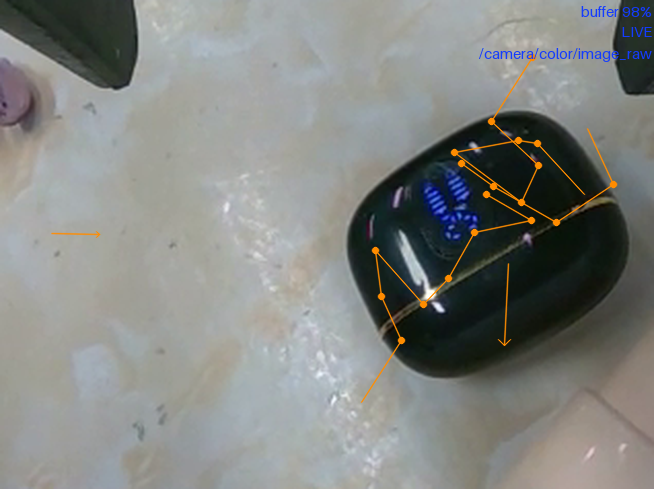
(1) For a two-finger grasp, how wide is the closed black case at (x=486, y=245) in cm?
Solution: 5.2cm
